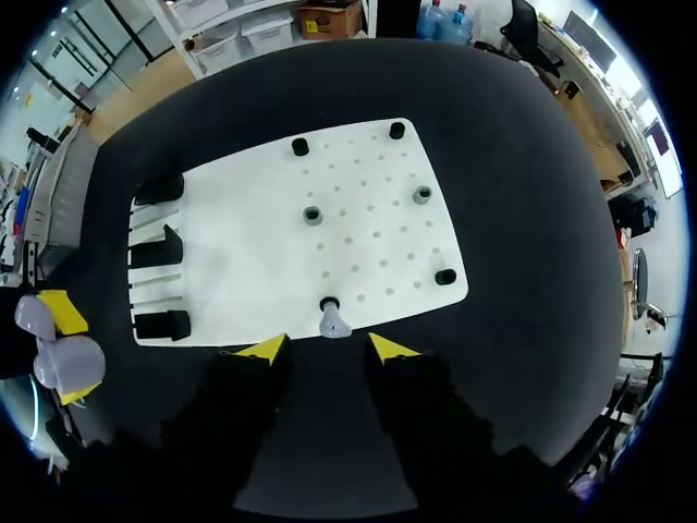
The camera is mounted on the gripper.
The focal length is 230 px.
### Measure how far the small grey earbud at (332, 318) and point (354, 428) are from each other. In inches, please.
roughly 4.0 in

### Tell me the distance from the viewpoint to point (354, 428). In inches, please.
roughly 5.4 in

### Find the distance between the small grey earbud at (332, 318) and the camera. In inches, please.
roughly 4.7 in

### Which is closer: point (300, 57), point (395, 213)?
point (395, 213)

